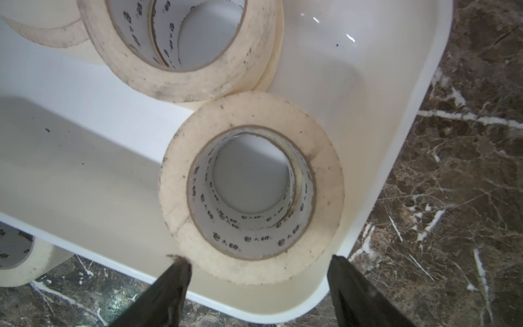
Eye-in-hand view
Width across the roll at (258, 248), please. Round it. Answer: Around 12 centimetres, I'd say.
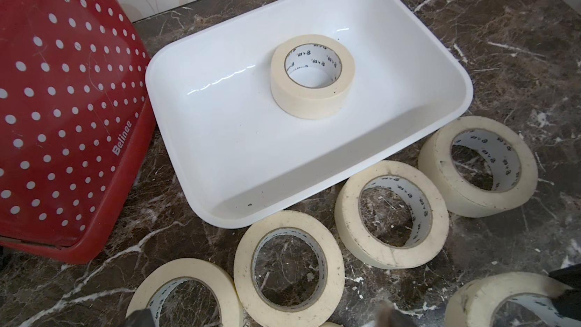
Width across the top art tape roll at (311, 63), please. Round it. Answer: Around 11 centimetres, I'd say.
